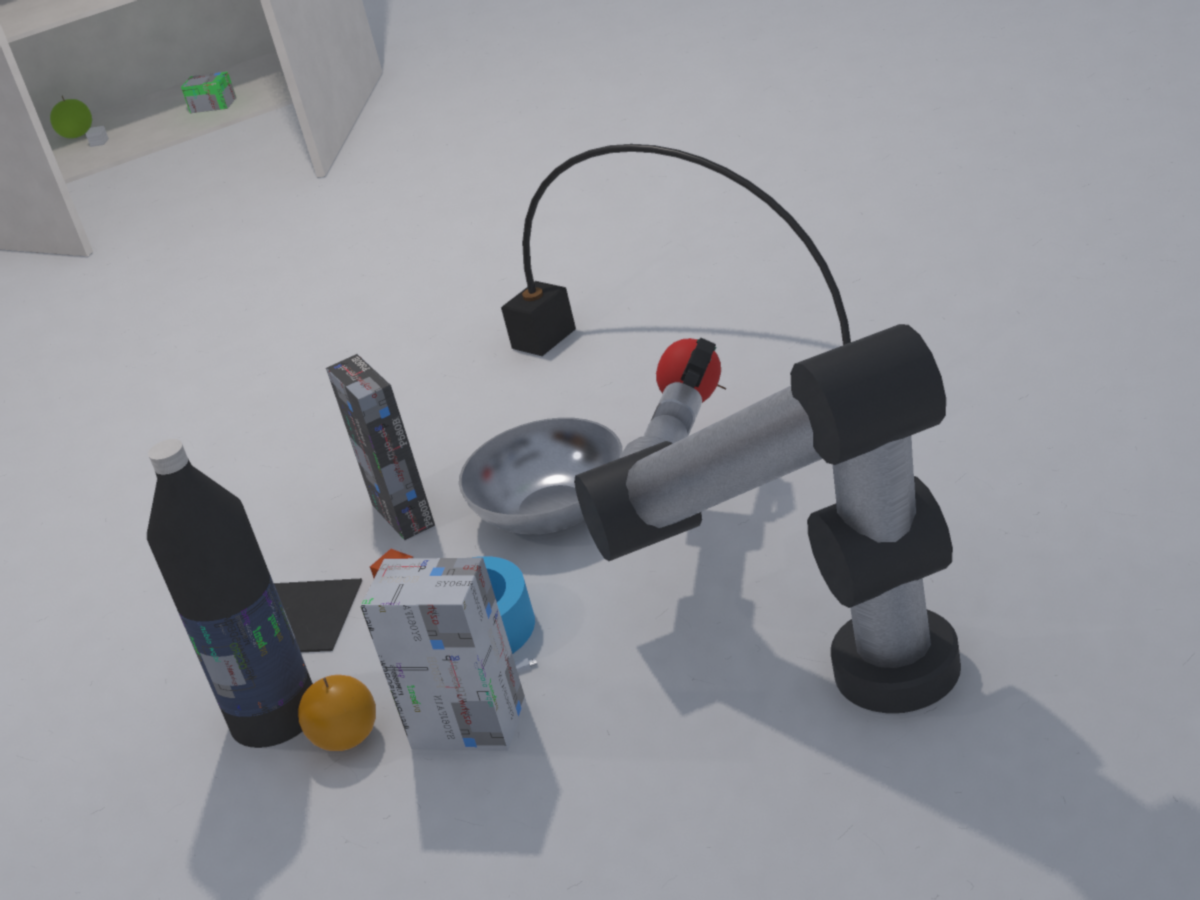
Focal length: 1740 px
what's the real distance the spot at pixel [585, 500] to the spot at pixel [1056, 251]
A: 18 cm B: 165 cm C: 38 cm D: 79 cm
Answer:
D
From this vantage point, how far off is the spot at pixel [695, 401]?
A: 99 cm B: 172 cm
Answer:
B
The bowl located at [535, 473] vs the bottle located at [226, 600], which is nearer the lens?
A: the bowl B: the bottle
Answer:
B
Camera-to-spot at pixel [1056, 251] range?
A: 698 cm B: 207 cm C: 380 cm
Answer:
B
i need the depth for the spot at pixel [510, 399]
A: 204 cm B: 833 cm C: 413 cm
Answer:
A
